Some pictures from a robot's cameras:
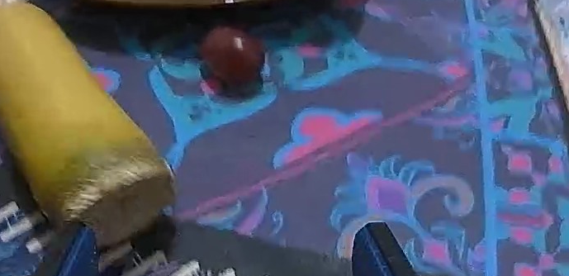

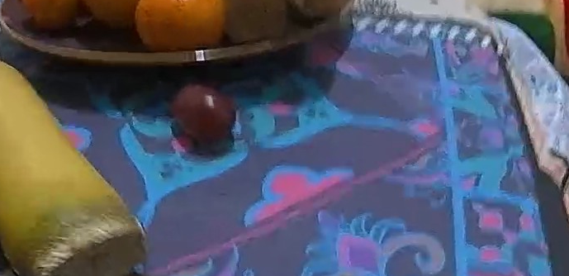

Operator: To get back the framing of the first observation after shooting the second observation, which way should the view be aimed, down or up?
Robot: down
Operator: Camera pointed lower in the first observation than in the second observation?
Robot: yes
